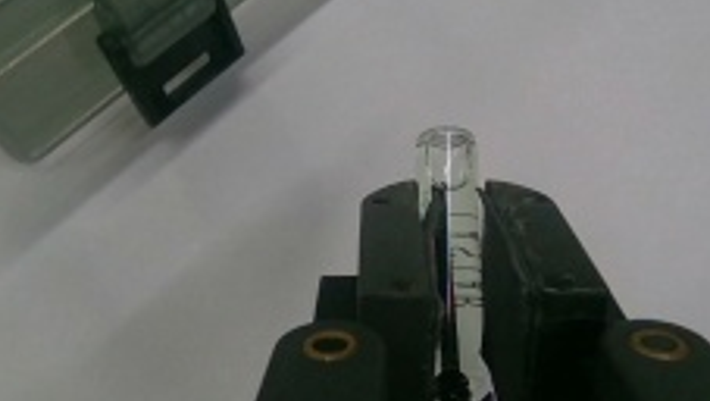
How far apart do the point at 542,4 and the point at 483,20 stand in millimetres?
17

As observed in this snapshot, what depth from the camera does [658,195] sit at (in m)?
0.151

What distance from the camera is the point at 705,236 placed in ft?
0.482

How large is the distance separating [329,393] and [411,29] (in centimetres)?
11.9

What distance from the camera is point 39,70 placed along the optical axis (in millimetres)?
126

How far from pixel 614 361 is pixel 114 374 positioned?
0.320 feet

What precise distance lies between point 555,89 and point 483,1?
0.098ft

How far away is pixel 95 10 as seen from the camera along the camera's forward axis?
0.125m

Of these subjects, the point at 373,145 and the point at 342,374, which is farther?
the point at 373,145

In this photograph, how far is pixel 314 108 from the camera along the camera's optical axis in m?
0.157

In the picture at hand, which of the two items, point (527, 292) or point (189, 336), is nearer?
point (527, 292)

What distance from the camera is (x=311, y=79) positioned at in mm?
160

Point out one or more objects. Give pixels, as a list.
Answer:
- small clear glass vial [448, 223]

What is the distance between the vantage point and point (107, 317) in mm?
136

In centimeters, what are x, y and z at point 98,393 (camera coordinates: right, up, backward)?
(-4.9, -3.7, -13.0)

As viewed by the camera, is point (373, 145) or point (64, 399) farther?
point (373, 145)

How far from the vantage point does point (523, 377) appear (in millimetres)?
77

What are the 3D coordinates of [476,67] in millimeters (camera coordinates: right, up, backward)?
(29, 32, -163)
